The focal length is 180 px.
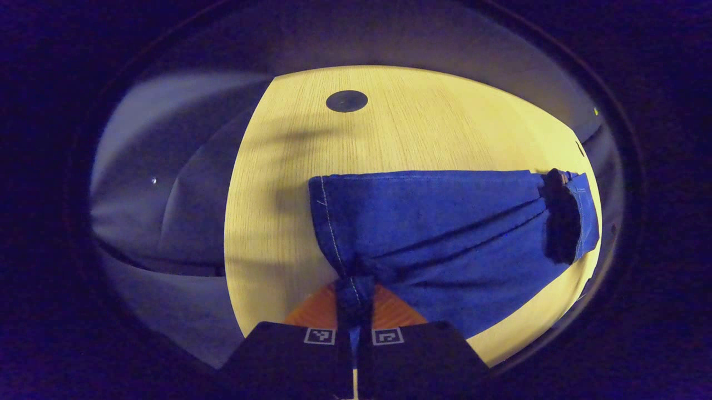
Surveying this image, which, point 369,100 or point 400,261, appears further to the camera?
point 369,100

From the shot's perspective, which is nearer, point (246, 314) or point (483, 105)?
point (246, 314)

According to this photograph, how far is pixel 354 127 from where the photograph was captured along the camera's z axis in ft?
0.605

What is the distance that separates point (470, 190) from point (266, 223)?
20.2cm

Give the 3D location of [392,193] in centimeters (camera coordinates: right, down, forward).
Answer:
(3.3, -1.0, 15.3)

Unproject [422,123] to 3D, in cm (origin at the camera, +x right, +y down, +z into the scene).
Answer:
(8.3, -11.2, 18.8)

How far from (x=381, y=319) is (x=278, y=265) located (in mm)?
104

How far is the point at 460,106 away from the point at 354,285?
0.302 meters

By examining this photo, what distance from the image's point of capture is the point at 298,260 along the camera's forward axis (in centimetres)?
14.2

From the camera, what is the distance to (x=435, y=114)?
192 millimetres

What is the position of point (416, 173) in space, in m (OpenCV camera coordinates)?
(0.058, -0.032, 0.158)

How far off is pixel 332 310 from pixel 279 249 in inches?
3.29

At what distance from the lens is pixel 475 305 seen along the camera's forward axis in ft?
0.365

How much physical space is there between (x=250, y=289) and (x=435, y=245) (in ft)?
0.590

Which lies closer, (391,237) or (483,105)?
(391,237)

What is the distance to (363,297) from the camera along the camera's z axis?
0.117 metres

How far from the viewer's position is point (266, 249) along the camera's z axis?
14.6 centimetres

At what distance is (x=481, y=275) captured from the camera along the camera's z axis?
122 millimetres

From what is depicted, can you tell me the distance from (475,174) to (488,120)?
0.150 m

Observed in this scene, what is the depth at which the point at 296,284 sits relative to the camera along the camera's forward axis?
5.33 inches

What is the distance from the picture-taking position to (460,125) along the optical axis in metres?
0.188
